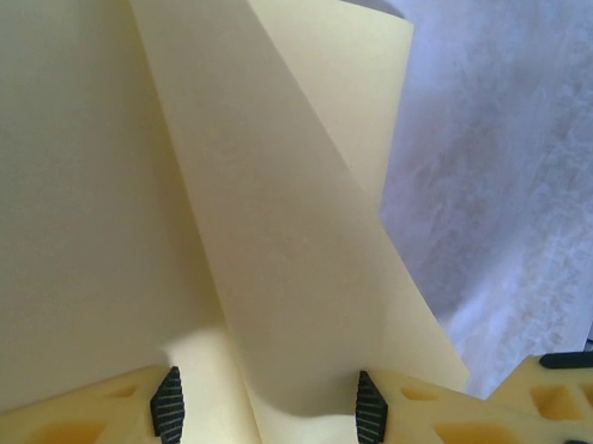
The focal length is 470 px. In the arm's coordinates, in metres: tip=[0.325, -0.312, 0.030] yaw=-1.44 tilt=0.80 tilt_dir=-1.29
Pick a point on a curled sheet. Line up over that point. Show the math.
Curled sheet: at (170, 206)
Going straight down, the gripper lands at: (269, 391)
Error right in the image ≈ -0.011 m
Error up in the image ≈ 0.038 m
Image right, in the arm's axes = (cos(yaw), sin(yaw)) = (cos(-1.44), sin(-1.44)) = (0.130, -0.991)
Image up, in the arm's axes = (-sin(yaw), cos(yaw)) = (0.991, 0.130)
Move = error right * image right + error up * image up = -0.011 * (0.130, -0.991) + 0.038 * (0.991, 0.130) = (0.036, 0.016) m
New position = tip + move = (0.325, -0.312) + (0.036, 0.016) = (0.361, -0.296) m
Length of the move = sqrt(0.036^2 + 0.016^2) = 0.039 m
Lined up before moving (within 0.02 m)? 0.039 >= 0.02, so no
